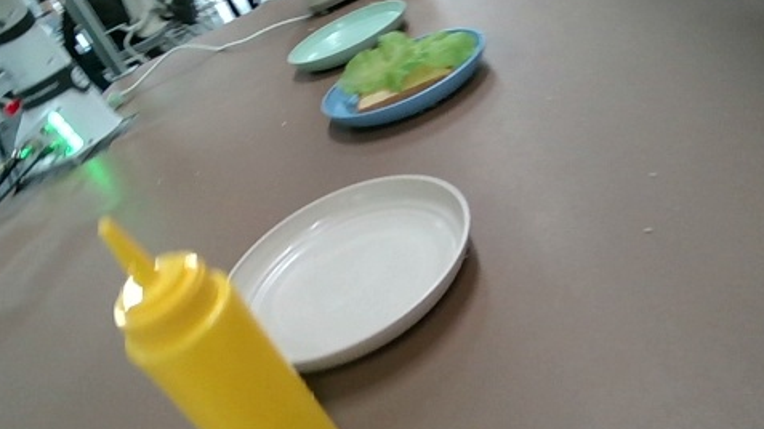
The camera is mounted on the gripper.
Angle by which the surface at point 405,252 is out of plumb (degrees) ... 88
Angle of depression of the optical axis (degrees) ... 29
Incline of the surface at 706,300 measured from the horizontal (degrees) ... 0
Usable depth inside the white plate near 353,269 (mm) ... 22
